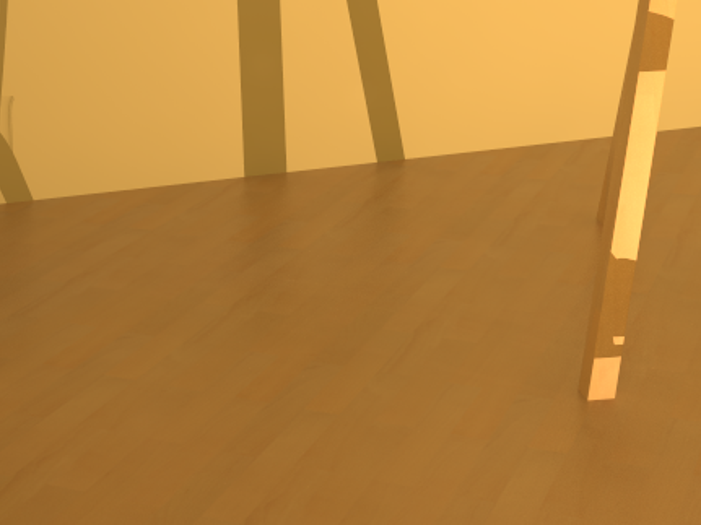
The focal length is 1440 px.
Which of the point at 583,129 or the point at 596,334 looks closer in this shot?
the point at 596,334

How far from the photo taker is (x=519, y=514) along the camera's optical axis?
2.16 m

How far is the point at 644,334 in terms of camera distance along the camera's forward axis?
2.84 m

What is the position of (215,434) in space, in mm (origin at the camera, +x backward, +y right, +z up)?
(-2397, -222, -281)

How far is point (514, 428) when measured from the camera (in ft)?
7.99

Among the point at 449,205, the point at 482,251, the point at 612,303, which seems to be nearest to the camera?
the point at 612,303

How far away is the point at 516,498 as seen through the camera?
2.21m

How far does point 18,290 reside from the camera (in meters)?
3.04

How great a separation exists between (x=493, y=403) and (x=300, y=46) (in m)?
1.61

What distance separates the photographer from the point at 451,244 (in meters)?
3.36

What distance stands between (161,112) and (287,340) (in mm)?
1159

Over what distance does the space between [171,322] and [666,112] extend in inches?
83.8

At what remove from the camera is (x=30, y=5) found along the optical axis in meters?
3.52

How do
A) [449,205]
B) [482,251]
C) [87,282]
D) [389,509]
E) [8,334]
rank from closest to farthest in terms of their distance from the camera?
[389,509]
[8,334]
[87,282]
[482,251]
[449,205]

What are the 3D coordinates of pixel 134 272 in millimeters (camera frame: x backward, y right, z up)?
(-3154, -473, -21)

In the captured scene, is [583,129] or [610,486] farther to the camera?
[583,129]

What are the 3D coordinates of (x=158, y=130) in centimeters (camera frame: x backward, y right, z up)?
(-376, -50, 35)

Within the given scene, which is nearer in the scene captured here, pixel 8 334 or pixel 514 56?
pixel 8 334

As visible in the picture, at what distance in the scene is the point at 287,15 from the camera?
381 cm

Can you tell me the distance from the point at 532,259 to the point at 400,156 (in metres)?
0.91

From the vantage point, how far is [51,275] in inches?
123

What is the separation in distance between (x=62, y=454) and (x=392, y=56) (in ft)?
6.43

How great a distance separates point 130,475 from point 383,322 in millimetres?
775
